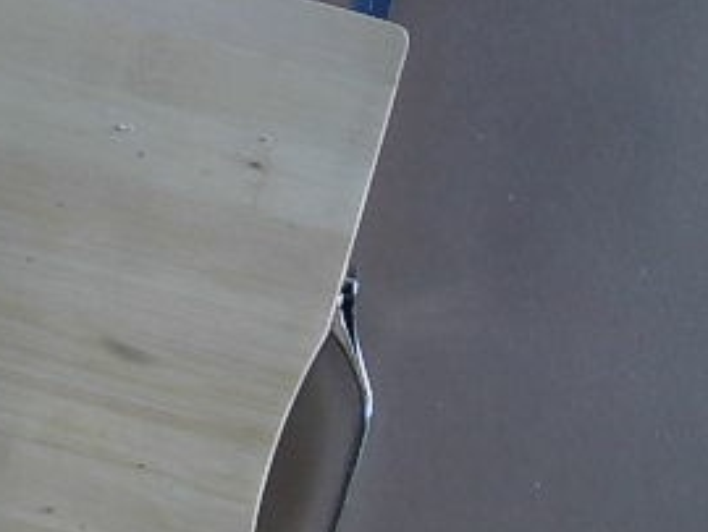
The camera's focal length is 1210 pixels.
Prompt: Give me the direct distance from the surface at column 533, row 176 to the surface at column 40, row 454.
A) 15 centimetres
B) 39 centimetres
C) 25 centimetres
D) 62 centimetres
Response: A) 15 centimetres

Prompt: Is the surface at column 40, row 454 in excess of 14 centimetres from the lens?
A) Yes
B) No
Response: A) Yes

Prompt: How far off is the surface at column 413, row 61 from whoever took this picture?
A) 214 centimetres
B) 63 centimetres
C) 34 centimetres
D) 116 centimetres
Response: C) 34 centimetres

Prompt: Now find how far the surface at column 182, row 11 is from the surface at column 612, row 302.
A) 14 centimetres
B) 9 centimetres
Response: A) 14 centimetres

